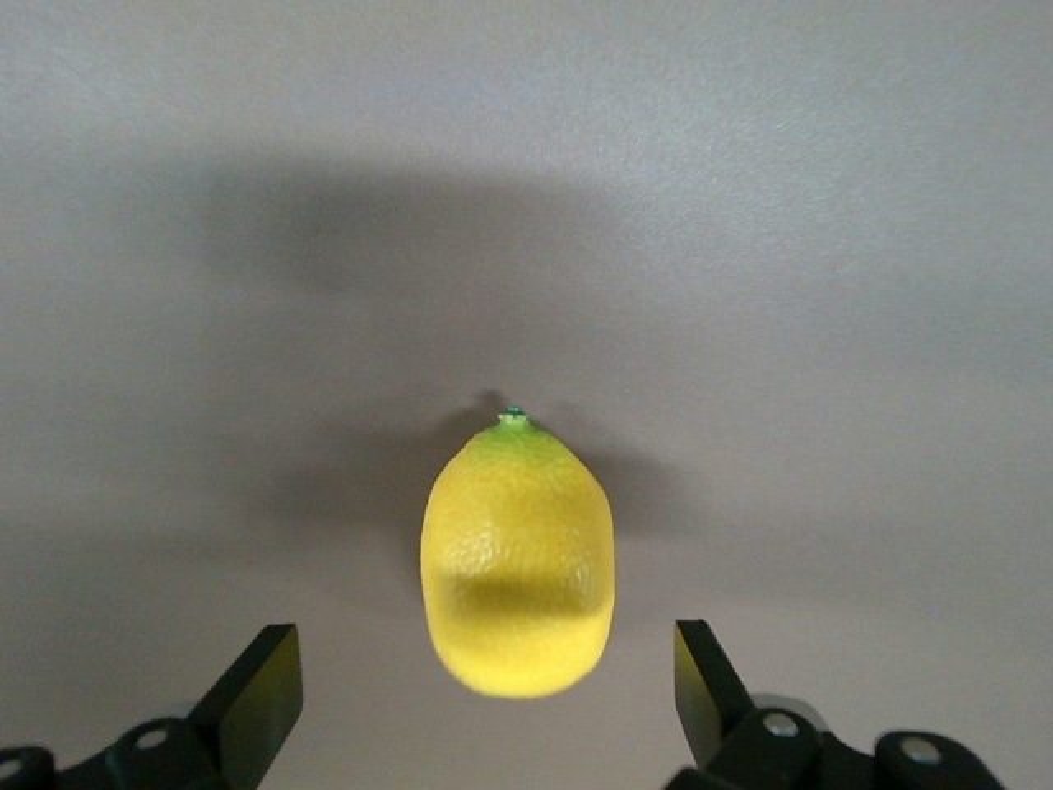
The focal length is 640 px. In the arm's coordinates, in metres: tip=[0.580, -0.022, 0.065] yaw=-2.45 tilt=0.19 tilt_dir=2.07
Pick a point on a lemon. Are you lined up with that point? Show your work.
Lemon: at (517, 539)
Where the gripper would land: (490, 613)
Offset right in the image ~ 0.008 m
Offset up in the image ~ 0.021 m
Image right, in the arm's axes = (cos(yaw), sin(yaw)) = (cos(-2.45), sin(-2.45)) = (-0.770, -0.638)
Image up, in the arm's axes = (-sin(yaw), cos(yaw)) = (0.638, -0.770)
Move = offset right * image right + offset up * image up = 0.008 * (-0.770, -0.638) + 0.021 * (0.638, -0.770) = (0.007, -0.021) m
New position = tip + move = (0.580, -0.022) + (0.007, -0.021) = (0.587, -0.043) m
Length of the move = sqrt(0.007**2 + (-0.021)**2) = 0.022 m
Lined up (within 0.02 m)? 0.022 >= 0.02, so no
